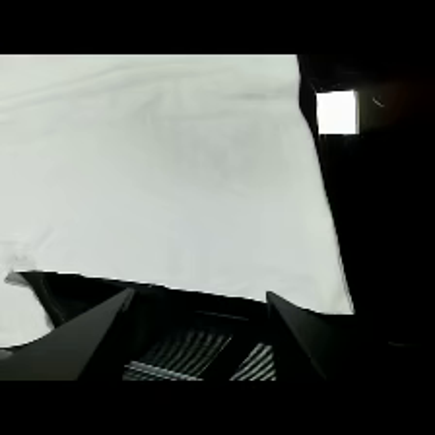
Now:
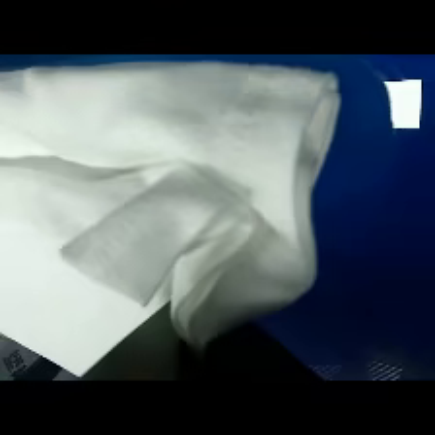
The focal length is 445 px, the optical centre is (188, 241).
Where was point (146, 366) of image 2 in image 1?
on the gripper
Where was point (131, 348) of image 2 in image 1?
on the gripper
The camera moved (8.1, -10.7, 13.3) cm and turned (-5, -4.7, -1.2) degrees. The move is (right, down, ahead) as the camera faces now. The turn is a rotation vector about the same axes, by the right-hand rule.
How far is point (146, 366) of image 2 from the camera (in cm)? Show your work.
Same point in image 1: it moves with the camera, so can't triangulate
Depth ≈ 10.5 cm
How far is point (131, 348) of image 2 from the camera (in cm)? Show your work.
Same point in image 1: it moves with the camera, so can't triangulate
Depth ≈ 11.4 cm
